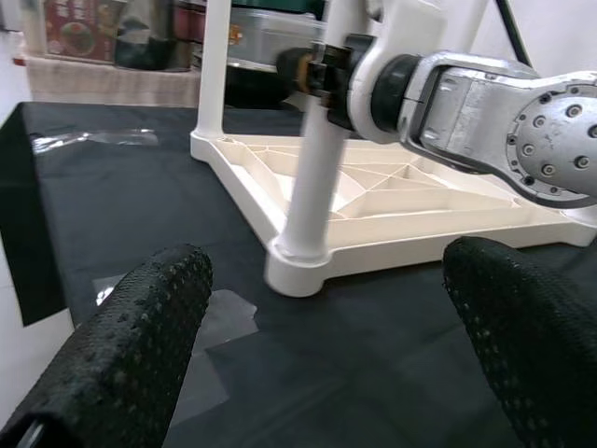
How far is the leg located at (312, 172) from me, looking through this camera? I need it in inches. 10.5
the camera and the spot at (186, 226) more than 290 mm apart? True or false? true
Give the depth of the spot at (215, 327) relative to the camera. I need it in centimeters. 26.1
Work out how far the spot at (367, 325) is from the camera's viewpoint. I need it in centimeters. 29.2
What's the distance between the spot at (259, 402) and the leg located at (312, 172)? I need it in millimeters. 150
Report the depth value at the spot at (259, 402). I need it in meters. 0.215
